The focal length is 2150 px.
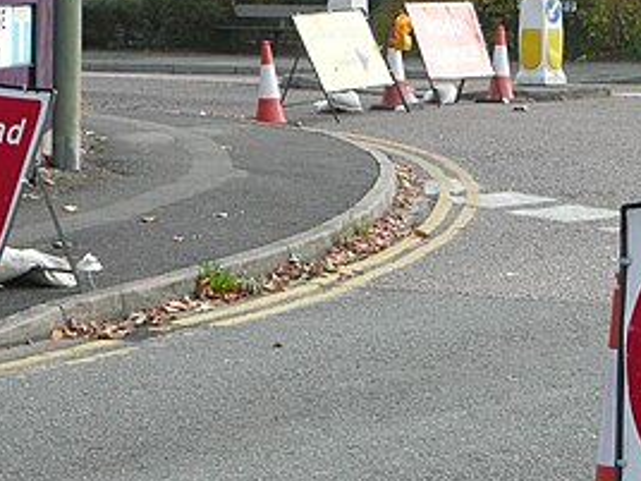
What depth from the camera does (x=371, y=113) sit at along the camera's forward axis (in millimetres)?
24249

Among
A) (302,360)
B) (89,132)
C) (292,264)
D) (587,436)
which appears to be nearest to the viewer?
(587,436)

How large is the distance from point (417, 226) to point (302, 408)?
6.11 meters

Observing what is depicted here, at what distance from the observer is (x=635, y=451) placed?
6.05 m

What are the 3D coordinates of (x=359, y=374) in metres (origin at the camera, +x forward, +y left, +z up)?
(9.49, -0.17, -0.59)

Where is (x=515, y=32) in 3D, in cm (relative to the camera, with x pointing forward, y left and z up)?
(3641, -330, 354)

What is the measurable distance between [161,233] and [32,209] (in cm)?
126

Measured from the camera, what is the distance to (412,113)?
2417cm

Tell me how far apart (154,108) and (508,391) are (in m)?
15.9

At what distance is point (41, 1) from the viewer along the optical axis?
54.2ft

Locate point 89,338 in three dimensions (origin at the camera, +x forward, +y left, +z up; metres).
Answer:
(10.53, 1.10, -0.47)

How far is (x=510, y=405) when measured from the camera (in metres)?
8.77

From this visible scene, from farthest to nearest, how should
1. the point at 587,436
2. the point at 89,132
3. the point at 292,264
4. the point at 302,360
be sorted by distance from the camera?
the point at 89,132, the point at 292,264, the point at 302,360, the point at 587,436

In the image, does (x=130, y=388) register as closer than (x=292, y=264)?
Yes

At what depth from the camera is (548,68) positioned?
27.1m

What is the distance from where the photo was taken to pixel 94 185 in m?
15.4

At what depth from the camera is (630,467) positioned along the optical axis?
6063 millimetres

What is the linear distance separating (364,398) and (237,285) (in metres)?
3.02

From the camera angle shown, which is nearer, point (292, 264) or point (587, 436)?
point (587, 436)

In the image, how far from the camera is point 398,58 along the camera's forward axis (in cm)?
2528

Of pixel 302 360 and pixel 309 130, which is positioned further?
pixel 309 130

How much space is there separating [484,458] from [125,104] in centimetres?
1806

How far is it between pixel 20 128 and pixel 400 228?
4410 mm
